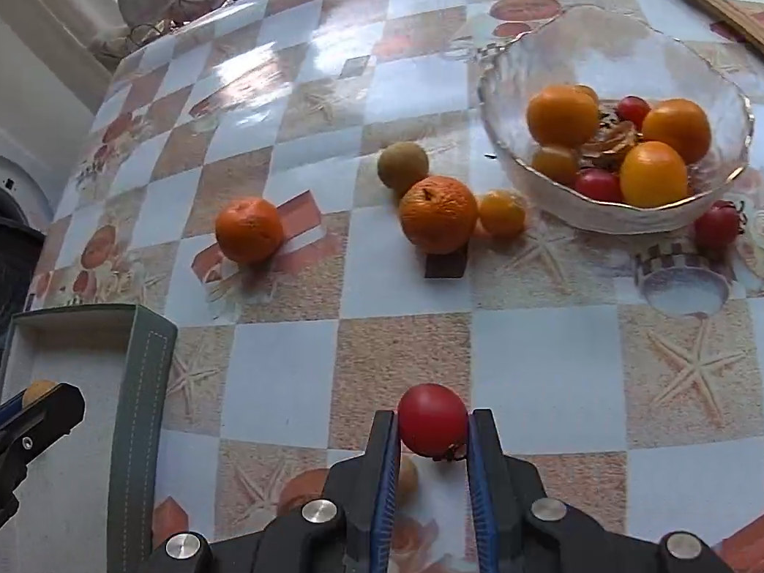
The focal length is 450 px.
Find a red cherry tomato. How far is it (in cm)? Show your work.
Position in the image: (431, 415)
Opposite edges: (431, 383), (431, 457)
Size in the image = 457 - 383 = 74 px
True size ≈ 2.0 cm
Distance = focal length · true size / size in the image = 450 · 2.0 / 74 = 12.2 cm
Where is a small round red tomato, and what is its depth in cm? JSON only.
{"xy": [597, 184], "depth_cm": 18.4}
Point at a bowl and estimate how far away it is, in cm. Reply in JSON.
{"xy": [609, 52], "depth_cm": 19.9}
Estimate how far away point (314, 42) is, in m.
0.32
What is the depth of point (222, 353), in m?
0.23
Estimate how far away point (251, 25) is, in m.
0.35
